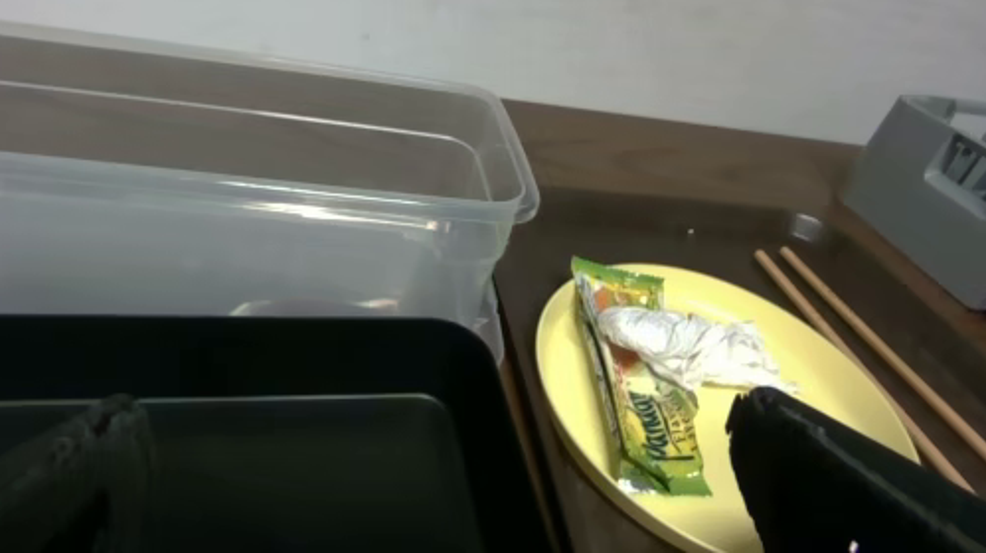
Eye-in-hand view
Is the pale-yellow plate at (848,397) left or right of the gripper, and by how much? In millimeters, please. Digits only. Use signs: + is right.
214
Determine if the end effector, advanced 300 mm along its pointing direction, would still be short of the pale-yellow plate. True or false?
false
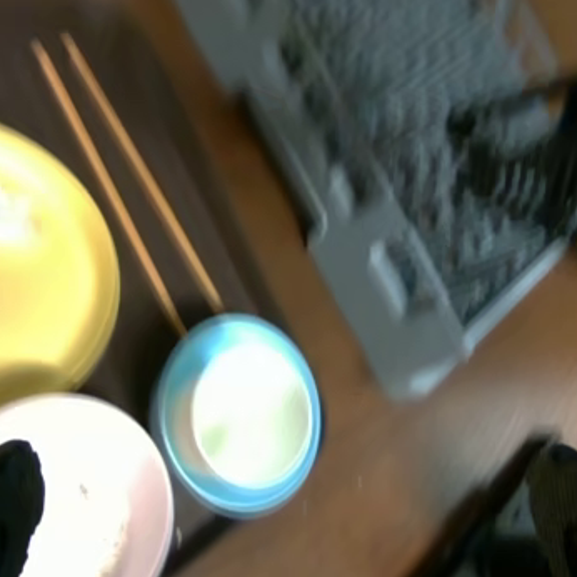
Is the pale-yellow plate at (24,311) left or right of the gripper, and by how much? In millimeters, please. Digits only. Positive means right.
-158
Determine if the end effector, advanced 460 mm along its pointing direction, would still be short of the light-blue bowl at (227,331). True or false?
false
